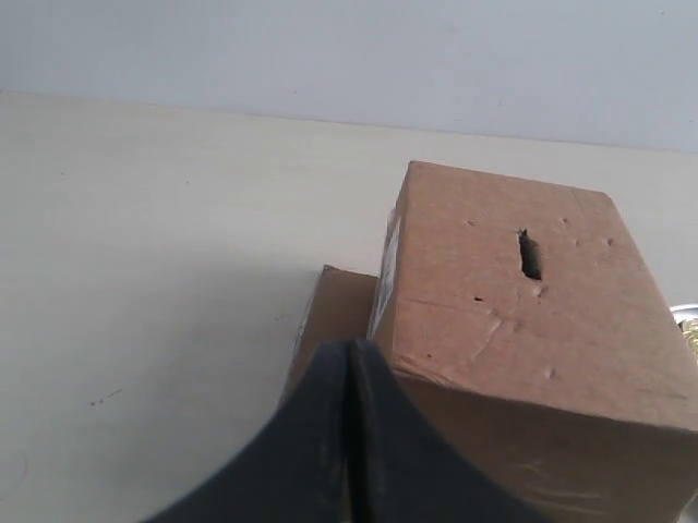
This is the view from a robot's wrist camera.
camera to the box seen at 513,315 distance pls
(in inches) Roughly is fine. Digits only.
10

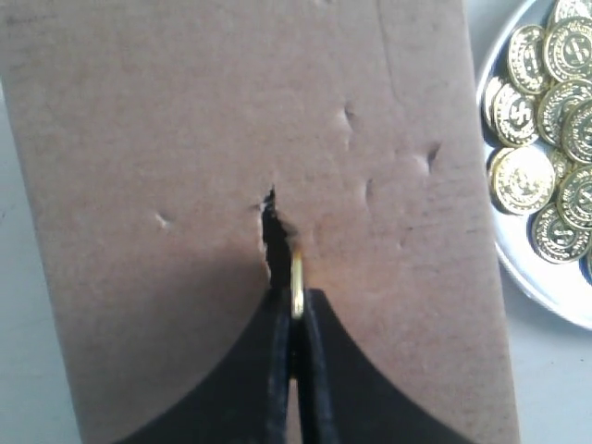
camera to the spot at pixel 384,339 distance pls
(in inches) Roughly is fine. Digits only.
5

